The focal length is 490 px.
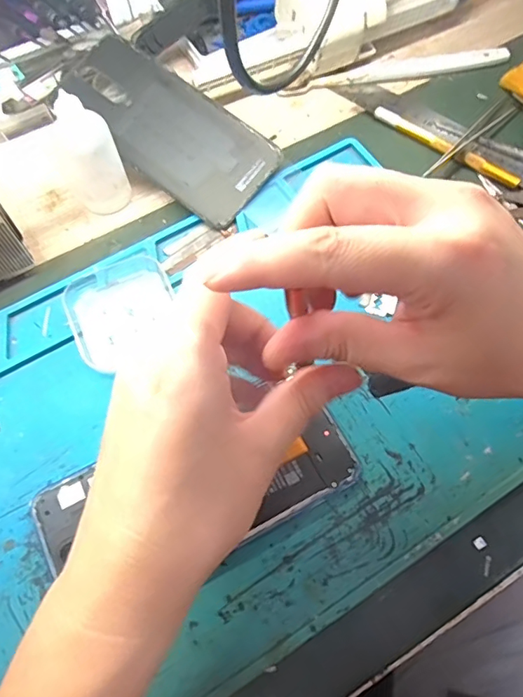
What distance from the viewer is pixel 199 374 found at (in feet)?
0.574

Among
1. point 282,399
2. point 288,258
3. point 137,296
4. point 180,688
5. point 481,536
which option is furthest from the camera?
point 137,296

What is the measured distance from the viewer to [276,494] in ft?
0.832

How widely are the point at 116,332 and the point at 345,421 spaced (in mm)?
147

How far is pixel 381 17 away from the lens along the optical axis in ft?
1.184

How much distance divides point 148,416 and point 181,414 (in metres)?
0.013

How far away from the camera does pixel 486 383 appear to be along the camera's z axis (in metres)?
0.178

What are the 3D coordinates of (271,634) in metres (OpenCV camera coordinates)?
(0.005, 0.137, 0.234)

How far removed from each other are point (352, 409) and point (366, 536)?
0.067m

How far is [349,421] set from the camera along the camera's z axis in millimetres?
276

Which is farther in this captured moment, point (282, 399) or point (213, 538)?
point (282, 399)

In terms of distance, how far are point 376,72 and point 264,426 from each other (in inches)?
13.09

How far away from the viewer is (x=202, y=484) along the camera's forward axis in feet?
0.562

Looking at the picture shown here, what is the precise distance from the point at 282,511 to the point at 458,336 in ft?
0.445

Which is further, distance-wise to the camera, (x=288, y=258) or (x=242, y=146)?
(x=242, y=146)

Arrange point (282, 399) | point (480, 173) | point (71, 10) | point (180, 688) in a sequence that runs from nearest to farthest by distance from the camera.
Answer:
1. point (282, 399)
2. point (180, 688)
3. point (480, 173)
4. point (71, 10)

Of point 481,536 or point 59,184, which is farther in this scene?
point 59,184

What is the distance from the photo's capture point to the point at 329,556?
9.76 inches

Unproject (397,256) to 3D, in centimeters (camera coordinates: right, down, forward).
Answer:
(4.2, -2.9, 15.2)

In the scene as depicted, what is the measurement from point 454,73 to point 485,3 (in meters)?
0.091

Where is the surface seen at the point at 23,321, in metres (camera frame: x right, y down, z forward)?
(-0.149, -0.017, 0.307)

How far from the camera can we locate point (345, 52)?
1.226 feet

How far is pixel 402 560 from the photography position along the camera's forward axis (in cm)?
24.5
